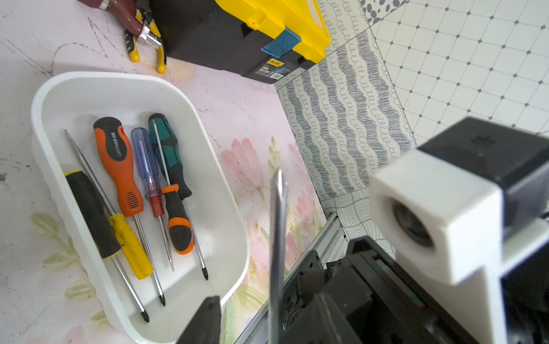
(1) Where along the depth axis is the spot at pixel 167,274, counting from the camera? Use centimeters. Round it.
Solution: About 28 cm.
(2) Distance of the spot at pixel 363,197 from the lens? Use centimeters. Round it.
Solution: About 71 cm.
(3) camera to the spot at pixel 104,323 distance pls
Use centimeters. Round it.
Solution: About 22 cm.
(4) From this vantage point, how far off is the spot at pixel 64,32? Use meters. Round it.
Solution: About 0.27 m.
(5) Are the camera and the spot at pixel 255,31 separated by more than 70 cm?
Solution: No.
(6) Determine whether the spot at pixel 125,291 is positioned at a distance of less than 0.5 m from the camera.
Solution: Yes.
